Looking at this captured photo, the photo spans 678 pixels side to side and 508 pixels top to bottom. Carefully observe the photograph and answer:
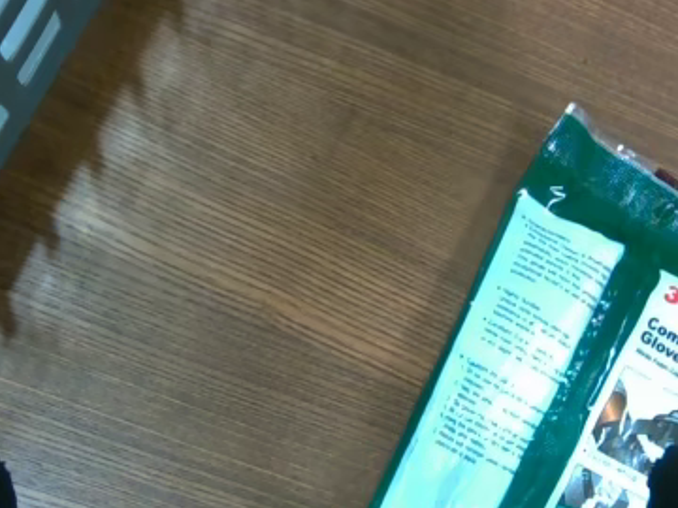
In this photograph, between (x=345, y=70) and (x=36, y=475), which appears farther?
(x=345, y=70)

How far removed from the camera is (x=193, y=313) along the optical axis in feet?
0.835

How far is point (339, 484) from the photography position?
255 millimetres

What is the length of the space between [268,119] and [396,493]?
0.546 ft

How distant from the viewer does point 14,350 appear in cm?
24.3

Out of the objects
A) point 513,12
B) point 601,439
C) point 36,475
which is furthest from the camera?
point 513,12

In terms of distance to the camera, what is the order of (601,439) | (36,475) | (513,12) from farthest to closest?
(513,12) > (601,439) > (36,475)

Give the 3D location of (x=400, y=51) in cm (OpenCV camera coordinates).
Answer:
(2.8, -9.3, 28.3)

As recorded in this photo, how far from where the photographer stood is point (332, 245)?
0.875 ft

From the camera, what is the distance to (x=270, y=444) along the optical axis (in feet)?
0.829

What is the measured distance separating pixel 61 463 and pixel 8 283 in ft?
0.249

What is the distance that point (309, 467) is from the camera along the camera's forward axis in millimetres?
254

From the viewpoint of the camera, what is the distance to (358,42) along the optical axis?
0.281 meters

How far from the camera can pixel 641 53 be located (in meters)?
0.303

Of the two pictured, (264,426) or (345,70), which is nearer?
(264,426)

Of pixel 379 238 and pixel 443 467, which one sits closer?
pixel 443 467

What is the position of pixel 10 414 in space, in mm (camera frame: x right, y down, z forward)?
(-131, 64, 239)

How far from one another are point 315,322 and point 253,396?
0.132 ft

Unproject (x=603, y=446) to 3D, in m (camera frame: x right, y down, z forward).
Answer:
(0.114, 0.083, 0.261)

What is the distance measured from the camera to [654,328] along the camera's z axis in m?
0.269

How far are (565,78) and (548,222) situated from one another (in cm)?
7.7

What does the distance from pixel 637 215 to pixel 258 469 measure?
0.660 ft

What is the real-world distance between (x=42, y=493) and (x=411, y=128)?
0.218 meters
